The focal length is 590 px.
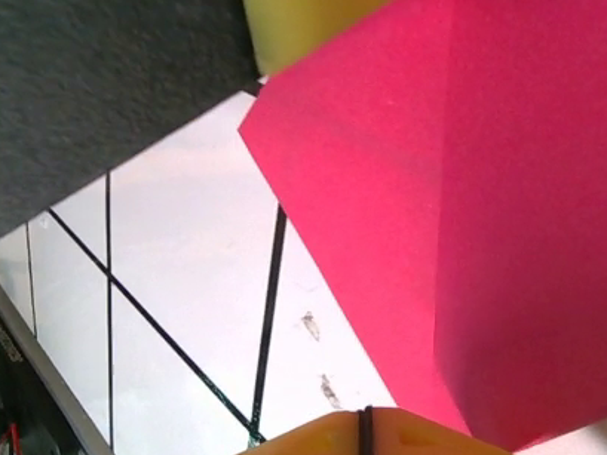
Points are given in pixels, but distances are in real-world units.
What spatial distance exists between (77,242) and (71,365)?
3.12 inches

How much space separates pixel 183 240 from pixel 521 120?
0.12m

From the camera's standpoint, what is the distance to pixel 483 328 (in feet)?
0.34

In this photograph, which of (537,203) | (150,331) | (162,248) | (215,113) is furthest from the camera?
(150,331)

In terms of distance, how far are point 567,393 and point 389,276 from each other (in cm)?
4.1

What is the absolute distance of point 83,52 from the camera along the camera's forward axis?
0.152ft

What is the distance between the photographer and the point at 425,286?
11.4 cm

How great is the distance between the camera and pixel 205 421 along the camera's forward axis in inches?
8.00

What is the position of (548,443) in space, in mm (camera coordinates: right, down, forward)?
(43, 38, 99)

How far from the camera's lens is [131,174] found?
0.683 ft

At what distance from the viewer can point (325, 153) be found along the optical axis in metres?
0.13

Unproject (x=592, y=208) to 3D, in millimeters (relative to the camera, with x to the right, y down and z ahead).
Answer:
(44, -3, 85)

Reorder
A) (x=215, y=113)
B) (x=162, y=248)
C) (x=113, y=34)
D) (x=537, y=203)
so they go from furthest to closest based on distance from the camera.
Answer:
(x=162, y=248) > (x=215, y=113) > (x=537, y=203) > (x=113, y=34)

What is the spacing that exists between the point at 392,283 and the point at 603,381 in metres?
0.04

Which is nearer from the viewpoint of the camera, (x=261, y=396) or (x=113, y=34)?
(x=113, y=34)

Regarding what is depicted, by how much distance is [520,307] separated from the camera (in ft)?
0.32

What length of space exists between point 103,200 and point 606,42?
7.72 inches

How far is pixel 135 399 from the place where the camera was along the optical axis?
0.25 meters

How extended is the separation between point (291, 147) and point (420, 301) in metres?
0.05

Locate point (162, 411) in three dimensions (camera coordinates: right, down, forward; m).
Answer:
(-0.054, 0.071, 0.230)

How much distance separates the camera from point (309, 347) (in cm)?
14.8

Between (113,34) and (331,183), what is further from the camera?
(331,183)

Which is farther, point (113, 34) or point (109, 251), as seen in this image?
point (109, 251)
